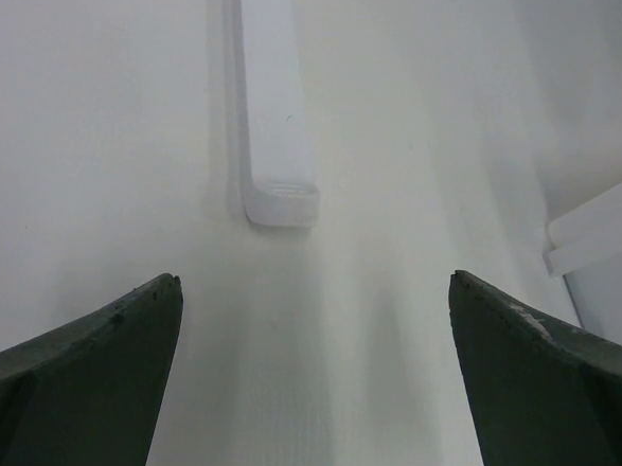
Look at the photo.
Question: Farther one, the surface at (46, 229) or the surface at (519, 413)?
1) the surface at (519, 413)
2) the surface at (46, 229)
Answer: 2) the surface at (46, 229)

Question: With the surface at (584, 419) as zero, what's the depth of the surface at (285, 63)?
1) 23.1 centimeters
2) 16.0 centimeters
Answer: 2) 16.0 centimeters

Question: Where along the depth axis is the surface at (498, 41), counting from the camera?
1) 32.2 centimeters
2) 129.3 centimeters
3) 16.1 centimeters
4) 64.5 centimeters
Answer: 1) 32.2 centimeters

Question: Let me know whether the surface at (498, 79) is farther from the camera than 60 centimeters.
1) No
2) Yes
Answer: 1) No

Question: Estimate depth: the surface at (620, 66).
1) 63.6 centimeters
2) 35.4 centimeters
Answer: 2) 35.4 centimeters

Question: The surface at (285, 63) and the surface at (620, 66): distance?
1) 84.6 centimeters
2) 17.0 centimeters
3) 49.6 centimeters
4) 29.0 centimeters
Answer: 4) 29.0 centimeters

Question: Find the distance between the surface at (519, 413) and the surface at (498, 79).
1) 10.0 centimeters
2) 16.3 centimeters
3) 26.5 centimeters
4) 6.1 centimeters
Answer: 3) 26.5 centimeters

